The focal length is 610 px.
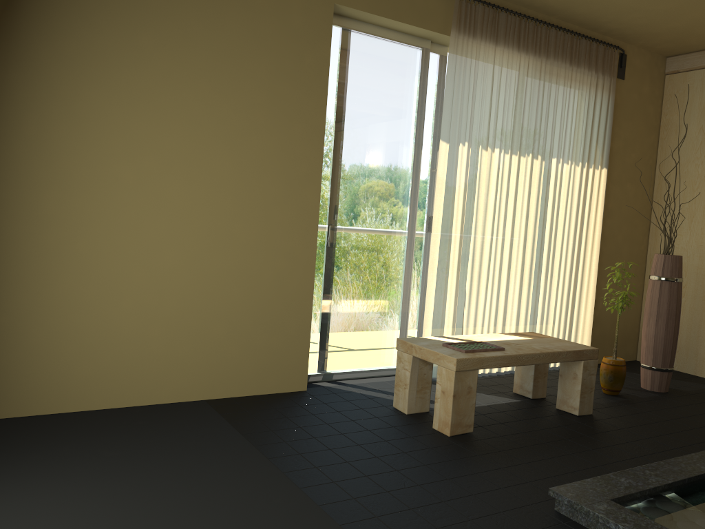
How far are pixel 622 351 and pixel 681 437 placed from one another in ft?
6.70

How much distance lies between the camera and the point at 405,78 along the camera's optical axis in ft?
13.4

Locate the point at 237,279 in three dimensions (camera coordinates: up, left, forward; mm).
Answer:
(-135, 643, 3424)

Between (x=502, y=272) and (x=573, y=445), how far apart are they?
1.58 meters

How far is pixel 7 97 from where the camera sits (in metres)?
2.77

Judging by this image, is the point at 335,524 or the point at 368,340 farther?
the point at 368,340

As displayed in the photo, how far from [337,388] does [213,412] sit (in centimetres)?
88

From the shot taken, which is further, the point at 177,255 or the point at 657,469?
the point at 177,255

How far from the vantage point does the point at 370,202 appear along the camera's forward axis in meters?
4.04

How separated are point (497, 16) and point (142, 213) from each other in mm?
2736

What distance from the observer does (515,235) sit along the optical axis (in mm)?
4451

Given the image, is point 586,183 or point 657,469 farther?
point 586,183

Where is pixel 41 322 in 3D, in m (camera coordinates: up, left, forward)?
(-0.32, 1.49, 2.93)

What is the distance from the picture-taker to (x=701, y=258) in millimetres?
4967

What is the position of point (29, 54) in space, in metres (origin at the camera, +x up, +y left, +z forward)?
(0.92, 1.48, 2.80)

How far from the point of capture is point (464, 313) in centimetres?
429

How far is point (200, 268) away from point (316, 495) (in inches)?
57.7

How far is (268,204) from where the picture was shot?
348cm

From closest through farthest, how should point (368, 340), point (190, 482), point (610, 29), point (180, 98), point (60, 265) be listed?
point (190, 482)
point (60, 265)
point (180, 98)
point (368, 340)
point (610, 29)

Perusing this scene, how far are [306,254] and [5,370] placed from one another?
1654 mm

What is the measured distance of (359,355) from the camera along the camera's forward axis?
4.10m

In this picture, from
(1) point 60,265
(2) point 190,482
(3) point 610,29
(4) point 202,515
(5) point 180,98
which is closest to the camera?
(4) point 202,515

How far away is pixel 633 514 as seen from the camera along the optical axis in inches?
85.6
